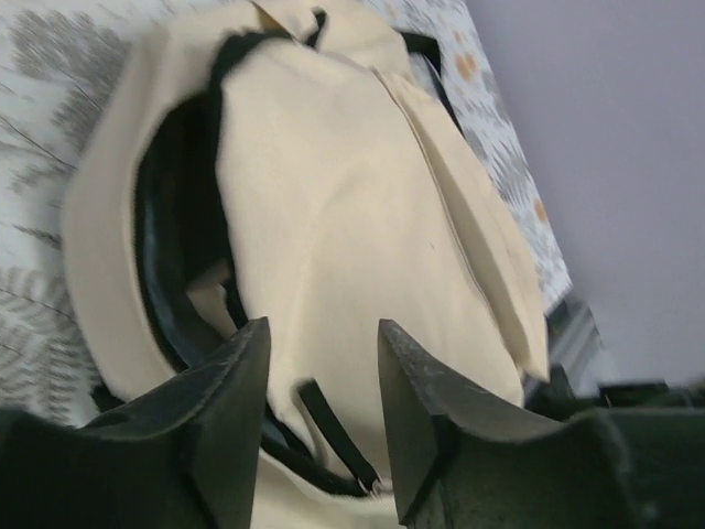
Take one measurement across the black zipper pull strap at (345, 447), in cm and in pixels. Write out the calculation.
Physical span: about 5.7 cm
Edge pixels: (302, 383), (375, 492)
Span in the image = sqrt((375 - 302)^2 + (492 - 383)^2) = 131 px
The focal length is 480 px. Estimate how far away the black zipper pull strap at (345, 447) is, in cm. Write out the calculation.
Depth = focal length * physical span / span in the image = 480 * 5.7 / 131 = 20.9 cm
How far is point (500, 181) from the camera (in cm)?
62.5
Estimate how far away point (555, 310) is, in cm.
67.5
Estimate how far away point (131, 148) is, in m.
0.173
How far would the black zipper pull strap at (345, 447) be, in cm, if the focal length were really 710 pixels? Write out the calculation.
Depth = focal length * physical span / span in the image = 710 * 5.7 / 131 = 30.9 cm
